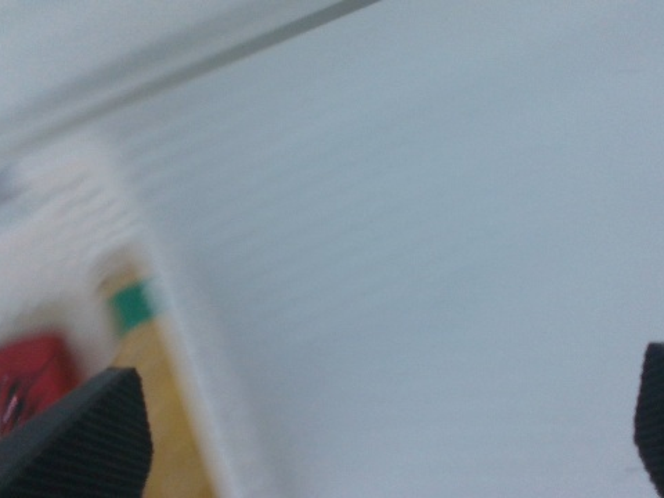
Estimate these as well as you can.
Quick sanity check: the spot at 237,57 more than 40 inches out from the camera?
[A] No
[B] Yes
A
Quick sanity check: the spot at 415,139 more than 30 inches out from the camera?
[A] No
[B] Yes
A
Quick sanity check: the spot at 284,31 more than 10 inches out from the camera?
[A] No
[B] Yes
B
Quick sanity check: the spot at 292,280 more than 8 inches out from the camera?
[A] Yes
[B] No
A
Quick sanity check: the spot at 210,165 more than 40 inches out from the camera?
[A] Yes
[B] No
B
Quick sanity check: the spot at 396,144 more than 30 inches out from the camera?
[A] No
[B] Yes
A
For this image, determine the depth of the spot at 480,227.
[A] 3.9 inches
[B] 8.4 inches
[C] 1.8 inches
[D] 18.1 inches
D
